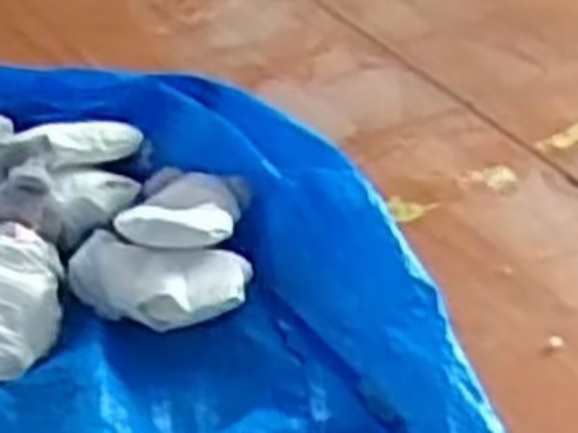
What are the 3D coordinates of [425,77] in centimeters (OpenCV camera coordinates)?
(17.5, -17.9, 162.8)

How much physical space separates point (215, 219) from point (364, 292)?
0.180 m

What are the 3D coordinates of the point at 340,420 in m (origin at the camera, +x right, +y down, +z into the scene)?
(0.046, 0.182, 1.112)

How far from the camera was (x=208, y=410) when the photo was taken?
113.1 centimetres

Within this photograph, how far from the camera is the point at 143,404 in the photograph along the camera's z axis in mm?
1130

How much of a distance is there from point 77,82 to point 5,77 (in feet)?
0.272

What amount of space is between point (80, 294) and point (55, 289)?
2.8 cm

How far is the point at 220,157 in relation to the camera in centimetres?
133.9

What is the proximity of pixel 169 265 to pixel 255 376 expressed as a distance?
150 mm

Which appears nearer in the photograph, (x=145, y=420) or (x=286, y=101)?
(x=145, y=420)

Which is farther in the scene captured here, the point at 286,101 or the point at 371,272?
the point at 286,101

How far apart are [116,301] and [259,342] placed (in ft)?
0.478

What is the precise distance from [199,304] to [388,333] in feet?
0.609

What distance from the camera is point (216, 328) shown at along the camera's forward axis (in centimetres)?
120.2

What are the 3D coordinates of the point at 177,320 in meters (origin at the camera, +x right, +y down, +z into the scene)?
(-0.108, 0.101, 1.198)

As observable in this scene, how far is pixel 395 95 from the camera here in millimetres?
1577

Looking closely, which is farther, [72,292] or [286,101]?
[286,101]

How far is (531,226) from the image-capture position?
1.370m

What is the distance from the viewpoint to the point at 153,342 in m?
1.193

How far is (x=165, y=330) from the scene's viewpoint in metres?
1.201

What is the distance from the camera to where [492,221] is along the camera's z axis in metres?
1.350
